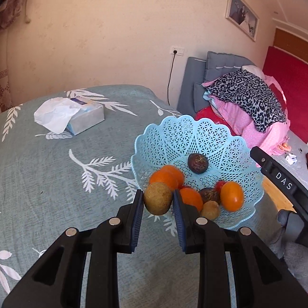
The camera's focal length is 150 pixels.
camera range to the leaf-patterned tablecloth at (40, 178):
8 inches
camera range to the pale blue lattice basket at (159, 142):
11 inches
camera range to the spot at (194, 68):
54 inches
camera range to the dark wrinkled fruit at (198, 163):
10 inches
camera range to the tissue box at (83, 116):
11 inches
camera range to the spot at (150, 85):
54 inches
